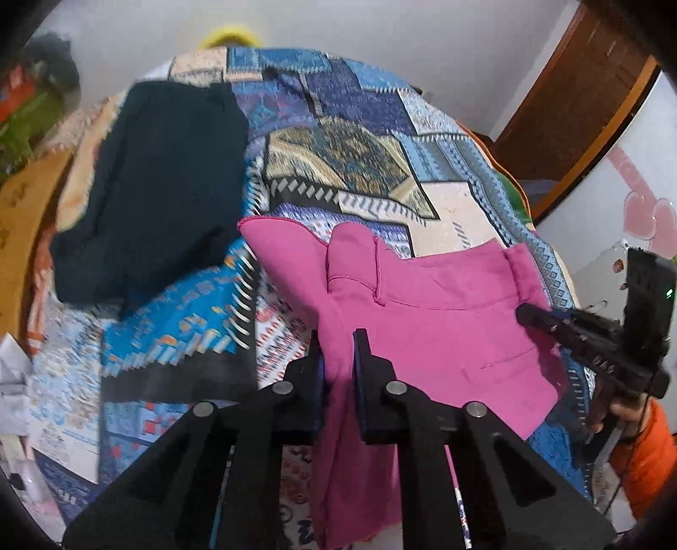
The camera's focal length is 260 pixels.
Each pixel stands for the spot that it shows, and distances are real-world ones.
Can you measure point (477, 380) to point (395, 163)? Roughly 330 mm.
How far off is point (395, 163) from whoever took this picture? Roughly 372 mm.
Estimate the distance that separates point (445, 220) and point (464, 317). Best guess: 199 mm.
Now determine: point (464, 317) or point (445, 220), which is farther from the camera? Point (445, 220) is more distant.
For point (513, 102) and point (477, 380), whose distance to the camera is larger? Point (513, 102) is the more distant one.
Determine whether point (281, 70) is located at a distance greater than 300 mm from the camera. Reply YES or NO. YES
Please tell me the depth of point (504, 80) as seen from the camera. It's 1276 mm away.
